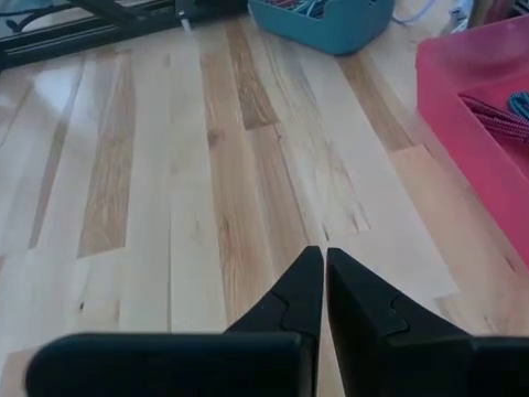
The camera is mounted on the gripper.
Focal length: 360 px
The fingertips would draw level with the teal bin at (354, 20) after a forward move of 38 cm.
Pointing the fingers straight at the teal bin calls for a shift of 6 cm to the right and 11 cm up.
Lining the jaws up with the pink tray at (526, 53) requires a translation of 24 cm to the right and 7 cm up.
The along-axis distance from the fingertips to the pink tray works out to 31 cm.
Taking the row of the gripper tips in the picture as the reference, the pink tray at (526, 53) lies above it.
